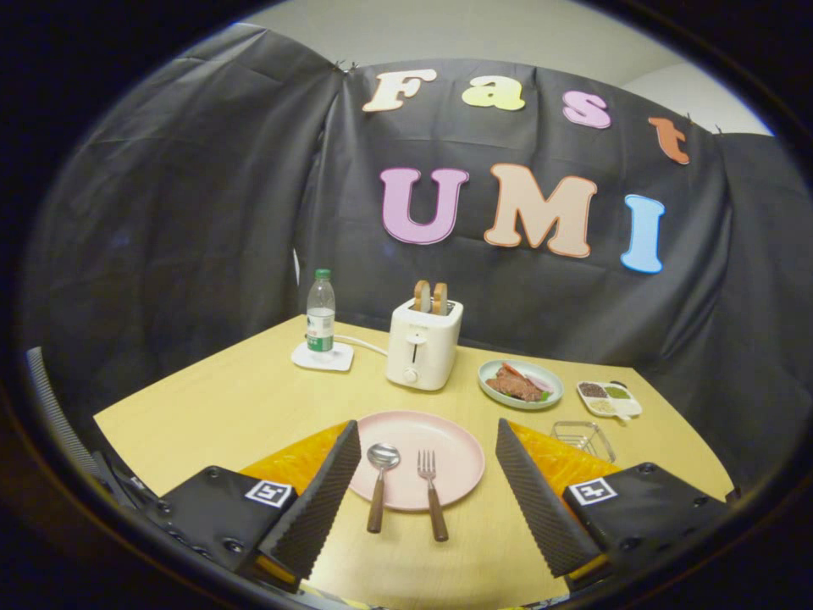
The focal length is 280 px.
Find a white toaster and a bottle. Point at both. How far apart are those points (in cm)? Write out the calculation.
White toaster: at (423, 335), depth ≈ 50.0 cm
Bottle: at (322, 295), depth ≈ 54.0 cm
Offset in the image plane ≈ 23.2 cm
Depth offset = 54.0 - 50.0 = 4.0 cm
Distance = √(offset in the image plane² + depth offset²) = √(23.2² + 4.0²) = 23.5 cm
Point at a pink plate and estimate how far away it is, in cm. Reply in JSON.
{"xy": [412, 430], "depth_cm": 40.5}
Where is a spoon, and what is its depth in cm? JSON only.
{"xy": [382, 454], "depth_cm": 33.5}
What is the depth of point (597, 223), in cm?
75.8
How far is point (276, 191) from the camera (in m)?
0.753
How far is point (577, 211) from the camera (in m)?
0.765
